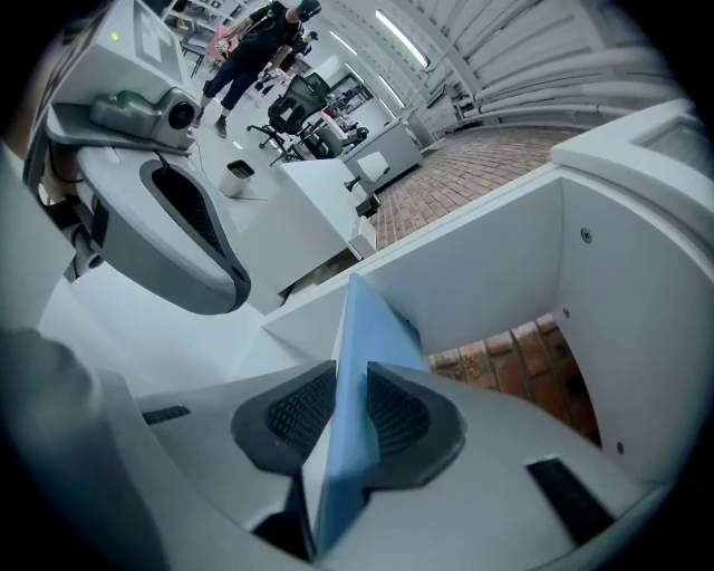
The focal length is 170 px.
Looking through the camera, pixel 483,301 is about 181 mm away.
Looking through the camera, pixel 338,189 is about 1097 mm away.
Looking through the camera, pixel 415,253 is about 154 mm away.
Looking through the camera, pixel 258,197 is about 1388 mm away.
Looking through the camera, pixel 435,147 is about 1971 mm away.
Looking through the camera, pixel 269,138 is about 1743 mm away.
